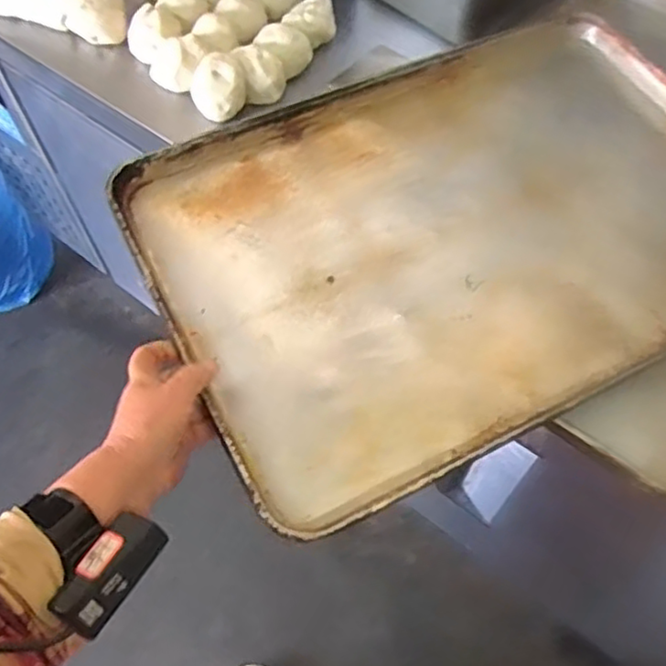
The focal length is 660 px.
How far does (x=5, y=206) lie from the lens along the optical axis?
141.5cm

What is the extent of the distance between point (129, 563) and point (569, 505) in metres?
1.056

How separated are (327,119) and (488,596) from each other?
0.977 meters

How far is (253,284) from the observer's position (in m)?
0.604

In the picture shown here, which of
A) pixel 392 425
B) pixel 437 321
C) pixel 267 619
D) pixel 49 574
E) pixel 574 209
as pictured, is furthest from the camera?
pixel 267 619

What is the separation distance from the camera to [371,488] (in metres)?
0.514

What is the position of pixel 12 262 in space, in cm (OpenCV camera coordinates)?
(-73.5, -16.2, 151.2)

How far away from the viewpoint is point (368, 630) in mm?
1264

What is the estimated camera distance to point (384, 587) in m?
1.292

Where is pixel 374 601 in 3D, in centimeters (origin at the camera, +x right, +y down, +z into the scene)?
(8.1, 52.2, 128.3)

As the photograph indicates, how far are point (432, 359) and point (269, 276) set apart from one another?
0.166 metres

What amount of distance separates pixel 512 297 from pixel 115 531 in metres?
0.397

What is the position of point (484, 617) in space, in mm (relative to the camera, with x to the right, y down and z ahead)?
(288, 543, 1259)

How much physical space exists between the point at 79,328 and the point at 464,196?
1.233 meters

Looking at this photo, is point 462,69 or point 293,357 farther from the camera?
point 462,69

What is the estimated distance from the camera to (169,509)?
121.1 cm

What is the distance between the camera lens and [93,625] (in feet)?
1.253

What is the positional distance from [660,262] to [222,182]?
1.439 feet

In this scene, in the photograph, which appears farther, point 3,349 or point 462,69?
point 3,349

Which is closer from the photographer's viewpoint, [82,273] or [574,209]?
[574,209]

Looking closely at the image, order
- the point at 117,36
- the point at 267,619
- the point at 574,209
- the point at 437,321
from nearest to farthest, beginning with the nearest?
the point at 437,321, the point at 574,209, the point at 117,36, the point at 267,619

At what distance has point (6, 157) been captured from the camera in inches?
51.16

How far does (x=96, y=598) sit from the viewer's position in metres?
0.378
